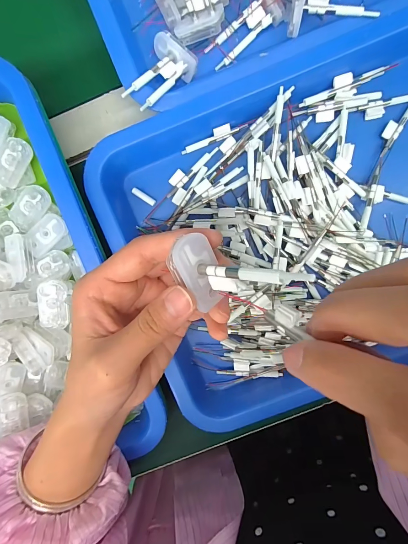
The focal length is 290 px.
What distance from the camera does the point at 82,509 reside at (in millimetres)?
201

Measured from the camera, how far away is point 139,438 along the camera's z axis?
0.247 m

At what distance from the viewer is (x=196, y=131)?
0.249m

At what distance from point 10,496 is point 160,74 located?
0.317 m

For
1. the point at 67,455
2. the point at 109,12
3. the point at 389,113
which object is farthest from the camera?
the point at 389,113

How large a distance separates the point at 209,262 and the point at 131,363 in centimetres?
6.0

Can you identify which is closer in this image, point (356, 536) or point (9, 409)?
point (356, 536)

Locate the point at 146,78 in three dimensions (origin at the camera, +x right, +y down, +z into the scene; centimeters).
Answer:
(-4.3, -14.4, 21.7)

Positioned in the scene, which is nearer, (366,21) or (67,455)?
(67,455)

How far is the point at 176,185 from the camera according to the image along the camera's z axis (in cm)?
25.3

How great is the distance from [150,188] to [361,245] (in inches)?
7.36

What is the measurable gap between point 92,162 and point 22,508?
9.59 inches

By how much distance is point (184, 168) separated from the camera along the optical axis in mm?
253

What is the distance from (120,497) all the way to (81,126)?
292mm

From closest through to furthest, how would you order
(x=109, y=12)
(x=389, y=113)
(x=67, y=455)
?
(x=67, y=455) < (x=109, y=12) < (x=389, y=113)

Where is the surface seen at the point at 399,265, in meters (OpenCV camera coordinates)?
(0.064, -0.002, 0.095)

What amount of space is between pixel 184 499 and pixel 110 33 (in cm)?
38.1

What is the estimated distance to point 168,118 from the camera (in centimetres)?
22.9

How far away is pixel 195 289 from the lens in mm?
137

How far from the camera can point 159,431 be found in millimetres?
245

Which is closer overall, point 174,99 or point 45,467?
point 45,467

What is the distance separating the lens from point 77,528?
0.617 ft

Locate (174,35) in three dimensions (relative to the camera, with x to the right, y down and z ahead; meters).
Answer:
(-0.022, -0.177, 0.219)
